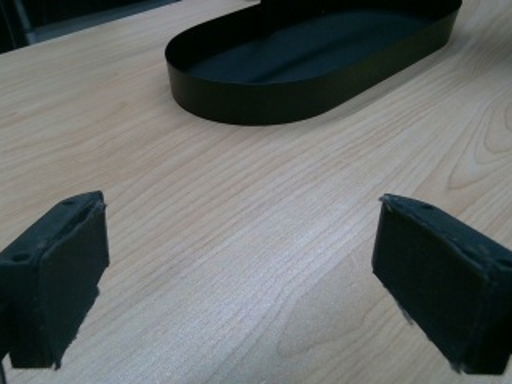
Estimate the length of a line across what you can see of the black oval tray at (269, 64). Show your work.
Physical size ~ 20.6 cm
Edge pixels: (167, 62), (415, 62)
Apparent size = 415 - 167 = 248 px
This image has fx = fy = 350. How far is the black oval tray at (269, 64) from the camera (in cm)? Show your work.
Distance from the camera = focal length * physical size / apparent size = 350 * 20.6 / 248 = 29.1 cm
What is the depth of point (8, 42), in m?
1.023
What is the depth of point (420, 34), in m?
0.273
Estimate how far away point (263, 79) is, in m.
0.293
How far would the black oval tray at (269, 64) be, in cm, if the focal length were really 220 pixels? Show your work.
Distance from the camera = focal length * physical size / apparent size = 220 * 20.6 / 248 = 18.3 cm
